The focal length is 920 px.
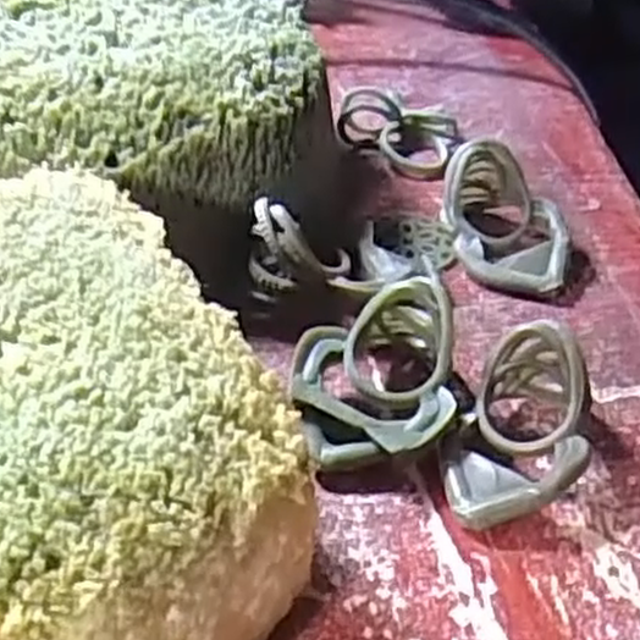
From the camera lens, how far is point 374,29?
35.8 centimetres

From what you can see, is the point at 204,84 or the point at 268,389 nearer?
the point at 268,389

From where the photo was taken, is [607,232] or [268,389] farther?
[607,232]

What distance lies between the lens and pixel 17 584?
127mm

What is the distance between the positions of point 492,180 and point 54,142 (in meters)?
0.12

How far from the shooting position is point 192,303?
16.8 cm

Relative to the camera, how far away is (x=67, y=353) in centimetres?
15.9

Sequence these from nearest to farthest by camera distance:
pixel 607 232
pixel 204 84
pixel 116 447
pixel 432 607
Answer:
pixel 116 447
pixel 432 607
pixel 204 84
pixel 607 232

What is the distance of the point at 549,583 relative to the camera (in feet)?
0.56

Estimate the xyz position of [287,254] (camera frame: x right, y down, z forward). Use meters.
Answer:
(-0.007, -0.015, 0.214)

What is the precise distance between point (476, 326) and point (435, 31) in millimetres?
169

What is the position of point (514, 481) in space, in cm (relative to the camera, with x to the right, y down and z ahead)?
(3.9, 3.3, 18.1)

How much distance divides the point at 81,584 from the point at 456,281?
0.464ft

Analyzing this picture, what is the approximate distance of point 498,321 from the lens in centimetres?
23.0

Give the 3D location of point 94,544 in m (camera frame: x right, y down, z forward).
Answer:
(-0.032, 0.032, 0.131)

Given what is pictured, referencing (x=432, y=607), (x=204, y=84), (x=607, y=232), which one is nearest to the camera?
(x=432, y=607)

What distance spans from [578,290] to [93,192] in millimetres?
125

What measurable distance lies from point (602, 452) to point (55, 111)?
14.3 centimetres

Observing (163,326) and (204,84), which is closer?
(163,326)

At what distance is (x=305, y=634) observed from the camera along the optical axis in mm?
164

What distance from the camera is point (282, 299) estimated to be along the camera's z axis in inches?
8.61

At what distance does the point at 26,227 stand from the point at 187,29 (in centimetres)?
8.6

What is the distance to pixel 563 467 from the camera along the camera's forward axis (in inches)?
7.07
